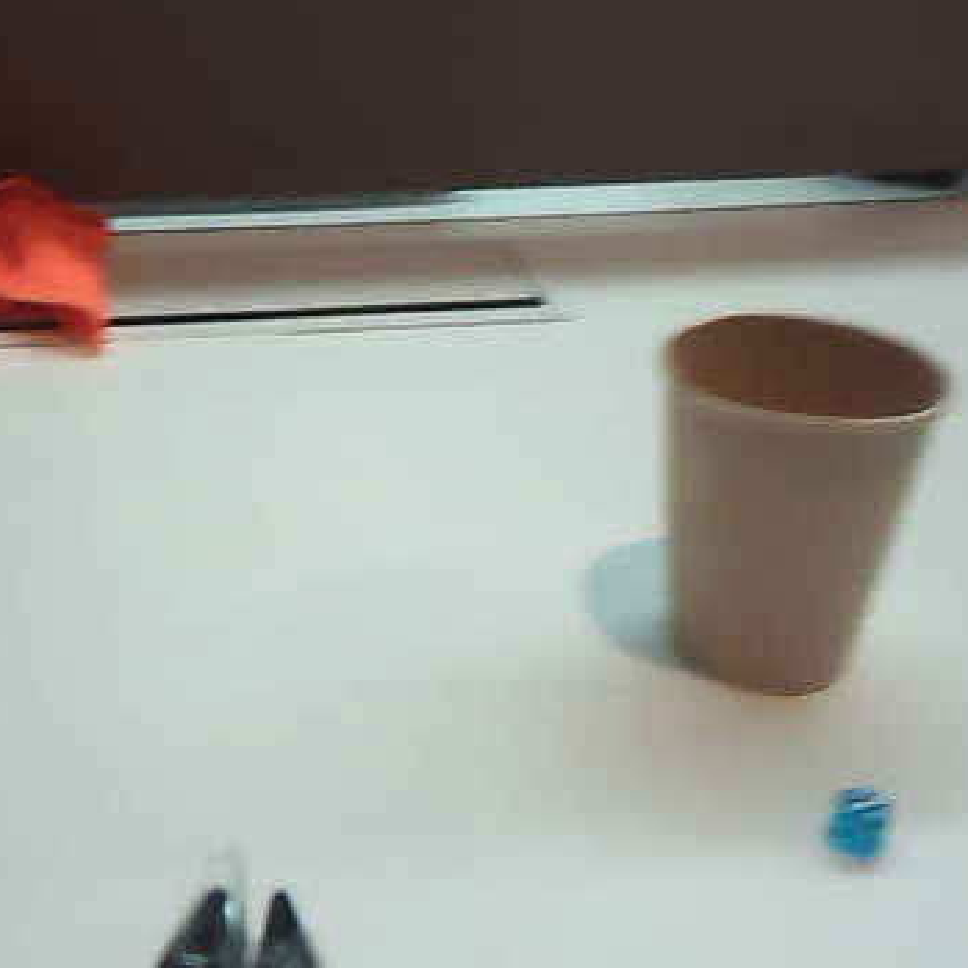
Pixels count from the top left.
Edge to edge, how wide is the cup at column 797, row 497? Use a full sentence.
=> For the cup at column 797, row 497, the width is 2.5 in.
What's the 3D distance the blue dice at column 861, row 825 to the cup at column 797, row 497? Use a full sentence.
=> Between the blue dice at column 861, row 825 and the cup at column 797, row 497, the distance is 3.2 in.
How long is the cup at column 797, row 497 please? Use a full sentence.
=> Tip to tip, the cup at column 797, row 497 measures about 4.3 in.
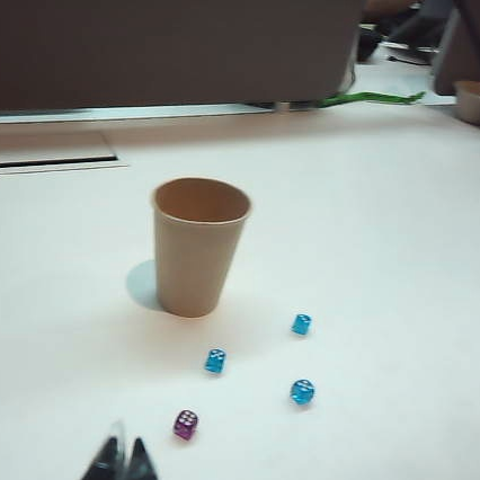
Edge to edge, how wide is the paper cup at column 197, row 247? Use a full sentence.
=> For the paper cup at column 197, row 247, the width is 2.4 in.
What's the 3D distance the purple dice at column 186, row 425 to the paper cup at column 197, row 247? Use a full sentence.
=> Between the purple dice at column 186, row 425 and the paper cup at column 197, row 247, the distance is 4.8 in.
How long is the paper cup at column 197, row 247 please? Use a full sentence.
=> Tip to tip, the paper cup at column 197, row 247 measures about 4.3 in.
